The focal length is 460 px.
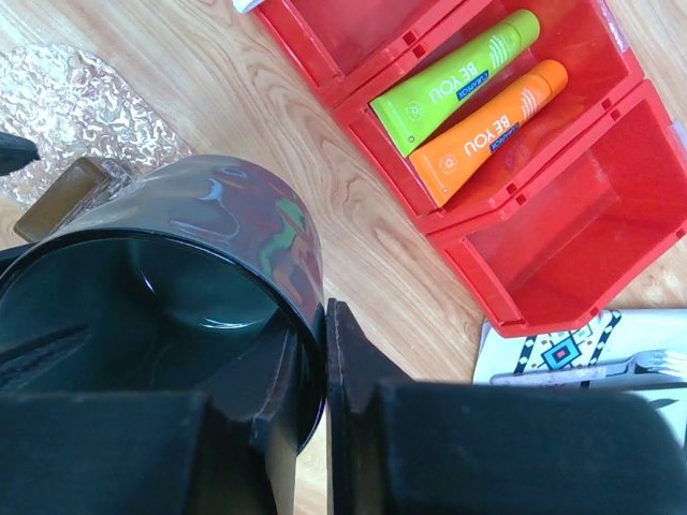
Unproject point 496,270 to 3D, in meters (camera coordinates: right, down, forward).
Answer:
(0.135, 0.012, 0.421)

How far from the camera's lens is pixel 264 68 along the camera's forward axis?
0.341 metres

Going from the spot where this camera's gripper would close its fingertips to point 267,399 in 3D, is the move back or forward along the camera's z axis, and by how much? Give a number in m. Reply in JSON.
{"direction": "back", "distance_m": 0.074}

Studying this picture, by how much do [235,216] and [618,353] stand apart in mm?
469

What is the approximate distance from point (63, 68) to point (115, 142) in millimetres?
59

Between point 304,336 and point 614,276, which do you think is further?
point 614,276

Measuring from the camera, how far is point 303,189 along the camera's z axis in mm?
367

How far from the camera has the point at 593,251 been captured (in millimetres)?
406

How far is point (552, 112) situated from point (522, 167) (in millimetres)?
76

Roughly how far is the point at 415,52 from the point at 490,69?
0.266ft

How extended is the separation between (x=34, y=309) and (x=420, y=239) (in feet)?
1.039

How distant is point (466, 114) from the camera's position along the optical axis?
373mm

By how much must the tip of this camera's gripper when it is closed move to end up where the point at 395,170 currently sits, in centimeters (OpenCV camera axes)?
(5.4, -8.2, 19.4)

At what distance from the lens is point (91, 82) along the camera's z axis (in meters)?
0.313

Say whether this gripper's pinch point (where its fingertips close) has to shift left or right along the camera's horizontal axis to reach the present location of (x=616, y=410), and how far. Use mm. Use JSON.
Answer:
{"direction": "right", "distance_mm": 36}

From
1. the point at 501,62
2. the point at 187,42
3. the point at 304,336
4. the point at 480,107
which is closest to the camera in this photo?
the point at 304,336

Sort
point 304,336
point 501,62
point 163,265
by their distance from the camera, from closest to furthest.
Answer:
point 304,336 → point 163,265 → point 501,62

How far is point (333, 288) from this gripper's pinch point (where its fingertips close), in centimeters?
24.2

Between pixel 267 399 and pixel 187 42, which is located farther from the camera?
pixel 187 42

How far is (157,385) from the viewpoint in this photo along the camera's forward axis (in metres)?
0.158

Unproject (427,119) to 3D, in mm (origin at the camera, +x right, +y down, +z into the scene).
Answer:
(60, -99, 335)

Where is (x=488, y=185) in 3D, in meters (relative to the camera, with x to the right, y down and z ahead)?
(0.104, -0.052, 0.339)

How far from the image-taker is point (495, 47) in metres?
0.343

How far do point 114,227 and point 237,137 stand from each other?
10.38 inches

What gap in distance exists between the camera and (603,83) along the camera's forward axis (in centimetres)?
34.5

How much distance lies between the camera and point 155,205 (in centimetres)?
11.0

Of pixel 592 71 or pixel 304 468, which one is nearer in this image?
pixel 592 71
